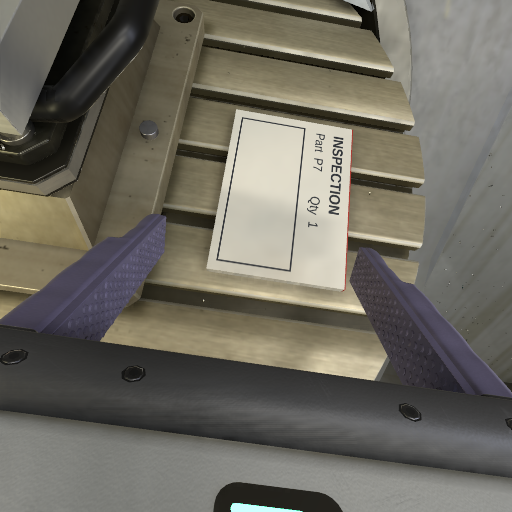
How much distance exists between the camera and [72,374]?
2.63 inches

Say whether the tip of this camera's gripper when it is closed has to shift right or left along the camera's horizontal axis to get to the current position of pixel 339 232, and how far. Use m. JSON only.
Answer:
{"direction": "right", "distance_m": 0.064}

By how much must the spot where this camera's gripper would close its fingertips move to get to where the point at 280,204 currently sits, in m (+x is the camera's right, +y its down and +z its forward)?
(0.017, -0.038, 0.065)

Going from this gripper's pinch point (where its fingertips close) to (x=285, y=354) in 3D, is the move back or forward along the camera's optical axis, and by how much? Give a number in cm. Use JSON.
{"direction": "forward", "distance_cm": 3.7}

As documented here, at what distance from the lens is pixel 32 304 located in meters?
0.102

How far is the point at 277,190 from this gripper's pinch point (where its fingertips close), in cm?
8.6

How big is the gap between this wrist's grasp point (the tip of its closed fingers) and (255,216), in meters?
0.066

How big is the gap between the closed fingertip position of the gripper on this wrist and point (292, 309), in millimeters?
88

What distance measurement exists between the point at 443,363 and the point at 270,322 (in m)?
0.151

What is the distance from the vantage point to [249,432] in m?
0.061

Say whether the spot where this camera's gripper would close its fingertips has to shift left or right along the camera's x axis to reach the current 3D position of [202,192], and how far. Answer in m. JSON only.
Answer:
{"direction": "left", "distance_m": 0.047}

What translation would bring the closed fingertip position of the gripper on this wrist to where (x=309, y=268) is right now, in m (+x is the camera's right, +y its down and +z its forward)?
(0.038, 0.014, 0.050)

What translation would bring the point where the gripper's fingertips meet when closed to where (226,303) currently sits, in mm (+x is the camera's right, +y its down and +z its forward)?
(-27, 42, 65)

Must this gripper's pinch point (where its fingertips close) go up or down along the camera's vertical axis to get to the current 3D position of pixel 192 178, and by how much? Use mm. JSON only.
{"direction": "up", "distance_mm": 61}

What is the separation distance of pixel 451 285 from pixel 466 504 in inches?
27.55

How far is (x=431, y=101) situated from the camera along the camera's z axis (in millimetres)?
406

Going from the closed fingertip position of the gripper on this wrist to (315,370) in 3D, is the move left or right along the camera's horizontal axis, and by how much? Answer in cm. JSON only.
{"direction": "right", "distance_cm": 4.0}

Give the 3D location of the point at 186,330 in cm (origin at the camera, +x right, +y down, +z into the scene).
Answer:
(-5.0, 5.4, 24.4)

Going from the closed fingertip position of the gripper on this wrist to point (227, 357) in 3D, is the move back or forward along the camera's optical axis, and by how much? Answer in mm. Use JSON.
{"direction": "forward", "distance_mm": 32}

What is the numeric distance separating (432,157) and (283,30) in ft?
0.789
